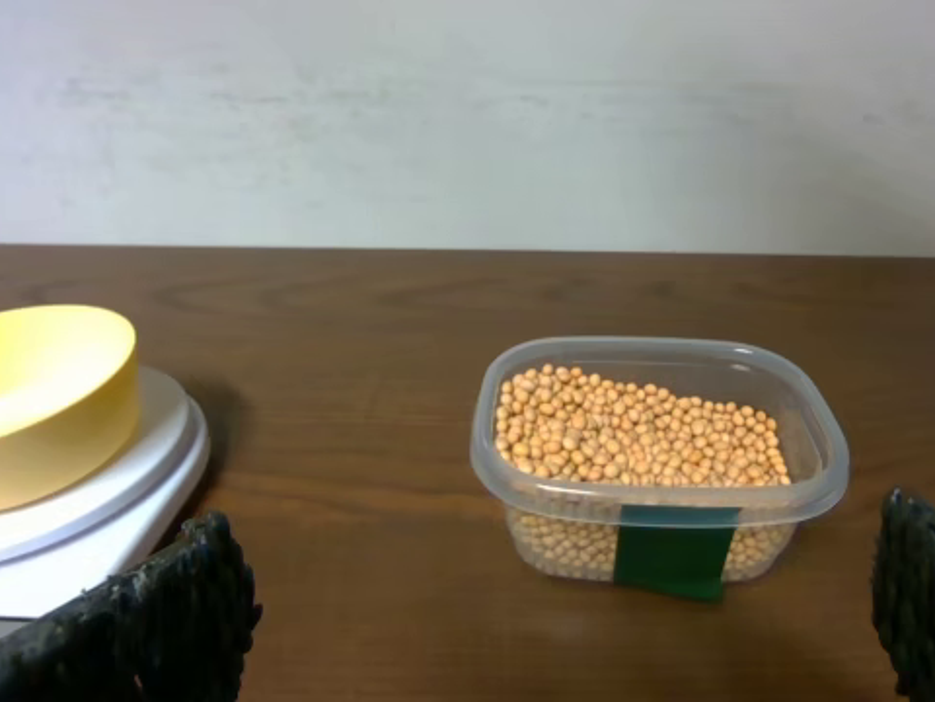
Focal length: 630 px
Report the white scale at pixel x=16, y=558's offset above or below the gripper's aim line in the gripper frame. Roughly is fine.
121 millimetres down
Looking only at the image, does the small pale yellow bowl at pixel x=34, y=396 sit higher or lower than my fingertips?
Higher
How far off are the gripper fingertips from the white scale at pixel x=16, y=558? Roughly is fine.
288 millimetres
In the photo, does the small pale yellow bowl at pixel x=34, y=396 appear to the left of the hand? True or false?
True
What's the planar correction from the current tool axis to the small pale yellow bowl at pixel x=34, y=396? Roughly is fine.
270 millimetres to the left / 89 millimetres down
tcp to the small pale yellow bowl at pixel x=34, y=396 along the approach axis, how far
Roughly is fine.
215 millimetres
